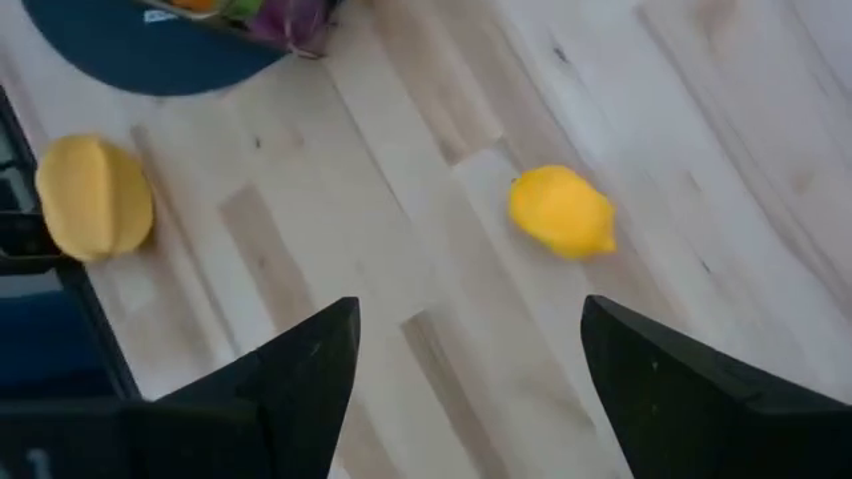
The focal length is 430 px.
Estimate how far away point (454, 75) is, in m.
0.307
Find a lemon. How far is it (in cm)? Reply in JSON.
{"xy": [561, 210], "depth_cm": 24.7}
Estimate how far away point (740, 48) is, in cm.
26.6
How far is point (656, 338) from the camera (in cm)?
7.9
